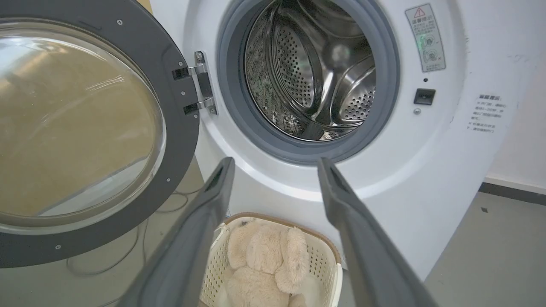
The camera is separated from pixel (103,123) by 33 cm.
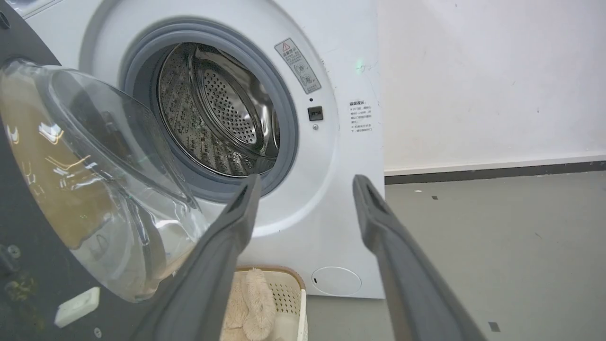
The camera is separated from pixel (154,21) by 34 cm.
